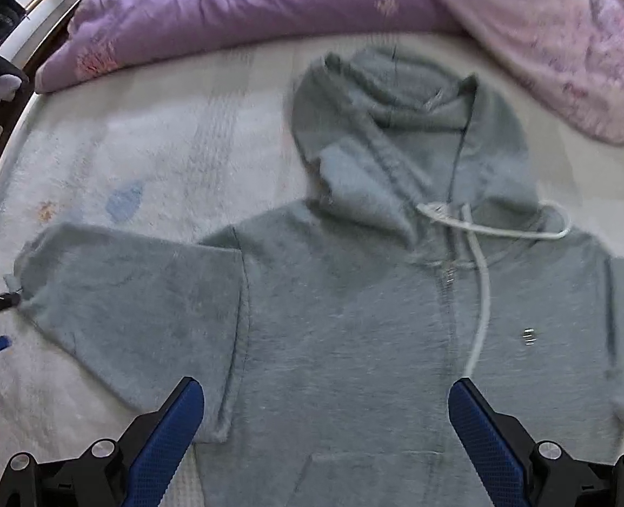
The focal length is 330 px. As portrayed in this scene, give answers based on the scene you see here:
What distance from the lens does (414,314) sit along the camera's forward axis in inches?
11.49

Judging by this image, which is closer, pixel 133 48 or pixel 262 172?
pixel 262 172

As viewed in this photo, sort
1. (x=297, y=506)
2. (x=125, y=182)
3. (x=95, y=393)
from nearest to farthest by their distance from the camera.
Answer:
(x=297, y=506), (x=95, y=393), (x=125, y=182)

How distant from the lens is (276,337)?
0.299 meters

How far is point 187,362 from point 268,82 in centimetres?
36.0

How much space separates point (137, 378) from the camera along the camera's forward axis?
0.294 metres

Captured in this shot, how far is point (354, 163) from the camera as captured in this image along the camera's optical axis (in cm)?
34.6

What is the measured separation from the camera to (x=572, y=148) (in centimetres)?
33.9

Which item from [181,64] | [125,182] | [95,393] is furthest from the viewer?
[181,64]

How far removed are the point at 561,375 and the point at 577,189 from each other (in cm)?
23.6

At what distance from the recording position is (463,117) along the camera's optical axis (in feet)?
1.145

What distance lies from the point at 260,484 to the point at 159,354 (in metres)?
0.162

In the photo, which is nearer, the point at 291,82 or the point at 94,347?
the point at 94,347

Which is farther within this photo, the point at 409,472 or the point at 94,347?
the point at 94,347

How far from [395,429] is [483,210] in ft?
0.780

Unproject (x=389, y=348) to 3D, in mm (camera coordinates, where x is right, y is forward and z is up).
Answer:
(70, 285, -85)

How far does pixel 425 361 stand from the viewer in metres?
0.277

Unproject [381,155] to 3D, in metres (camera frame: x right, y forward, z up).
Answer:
(0.075, 0.349, 0.108)

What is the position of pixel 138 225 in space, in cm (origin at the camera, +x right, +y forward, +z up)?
(-20.2, 35.1, 3.7)

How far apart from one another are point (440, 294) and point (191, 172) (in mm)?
304

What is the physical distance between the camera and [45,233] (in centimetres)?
35.9

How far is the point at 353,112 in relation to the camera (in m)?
0.352

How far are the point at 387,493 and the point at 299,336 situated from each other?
0.173m
